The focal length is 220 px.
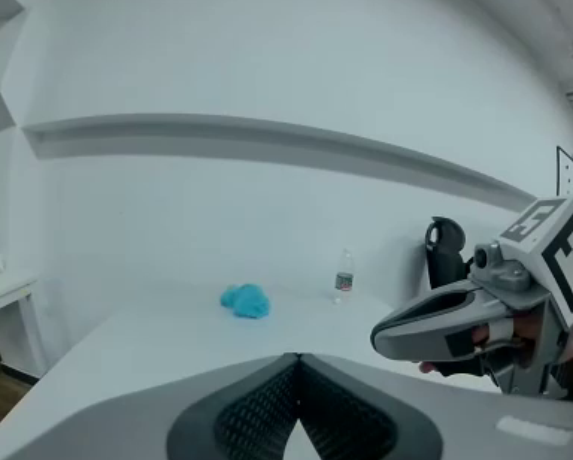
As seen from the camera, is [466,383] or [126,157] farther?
[126,157]

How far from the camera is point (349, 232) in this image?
1170 mm

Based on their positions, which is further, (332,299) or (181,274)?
(181,274)

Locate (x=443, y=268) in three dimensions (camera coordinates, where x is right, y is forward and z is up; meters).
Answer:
(0.792, 0.978, -0.181)

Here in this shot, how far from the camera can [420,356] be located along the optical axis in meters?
0.134

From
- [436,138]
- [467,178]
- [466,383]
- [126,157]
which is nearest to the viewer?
[466,383]

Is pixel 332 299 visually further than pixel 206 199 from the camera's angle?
No

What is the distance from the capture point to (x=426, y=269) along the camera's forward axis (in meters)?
1.291

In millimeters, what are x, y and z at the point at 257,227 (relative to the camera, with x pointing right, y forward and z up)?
(-141, 1086, 12)

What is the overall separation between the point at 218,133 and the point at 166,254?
63.0 cm

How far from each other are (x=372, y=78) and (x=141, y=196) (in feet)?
4.117

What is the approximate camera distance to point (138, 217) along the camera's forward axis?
0.989m

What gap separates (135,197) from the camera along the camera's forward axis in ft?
3.215

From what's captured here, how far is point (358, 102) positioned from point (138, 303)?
48.55 inches

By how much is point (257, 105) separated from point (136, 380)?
1001 mm

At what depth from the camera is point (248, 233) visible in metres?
1.082

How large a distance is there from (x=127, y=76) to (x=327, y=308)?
50.88 inches

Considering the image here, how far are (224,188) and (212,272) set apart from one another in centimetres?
40.9

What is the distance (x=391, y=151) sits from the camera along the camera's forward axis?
3.660ft

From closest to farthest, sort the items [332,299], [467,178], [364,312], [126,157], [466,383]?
1. [466,383]
2. [364,312]
3. [332,299]
4. [126,157]
5. [467,178]

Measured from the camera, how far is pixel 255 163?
1.057 metres

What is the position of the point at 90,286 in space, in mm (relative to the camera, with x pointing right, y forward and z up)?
(-1045, 962, -274)

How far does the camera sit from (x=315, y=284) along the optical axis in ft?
3.821
